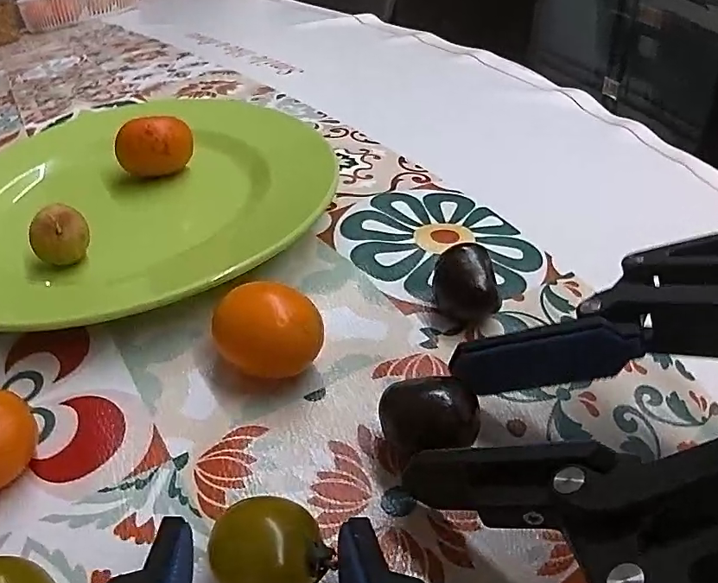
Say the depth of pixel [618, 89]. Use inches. Roughly 49.0 inches
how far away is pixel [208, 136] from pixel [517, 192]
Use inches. Roughly 7.1 inches
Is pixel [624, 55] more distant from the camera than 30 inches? Yes
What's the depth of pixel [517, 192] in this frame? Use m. Roughly 0.293 metres
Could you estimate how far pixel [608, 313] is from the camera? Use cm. Roughly 13.8 centimetres
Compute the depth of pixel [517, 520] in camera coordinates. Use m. Roughly 0.106 metres
